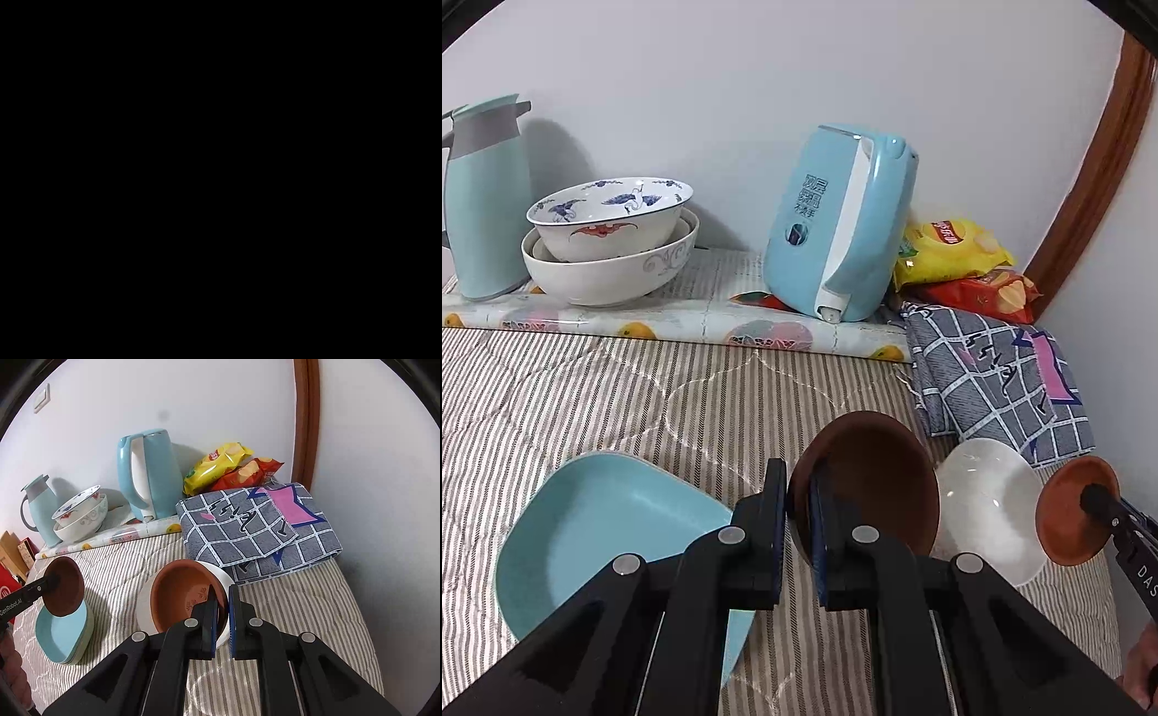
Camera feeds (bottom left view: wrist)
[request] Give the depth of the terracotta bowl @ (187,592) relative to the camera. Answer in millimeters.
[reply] I'd say 133 millimeters.
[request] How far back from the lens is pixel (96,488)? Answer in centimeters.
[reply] Close to 39.1 centimeters.
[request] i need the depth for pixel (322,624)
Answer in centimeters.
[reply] Roughly 19.9 centimeters.
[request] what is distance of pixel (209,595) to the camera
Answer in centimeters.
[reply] Close to 10.5 centimeters.
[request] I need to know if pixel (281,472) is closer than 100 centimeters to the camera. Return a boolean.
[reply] True
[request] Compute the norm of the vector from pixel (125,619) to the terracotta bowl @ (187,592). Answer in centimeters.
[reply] It comes to 17.5 centimeters.
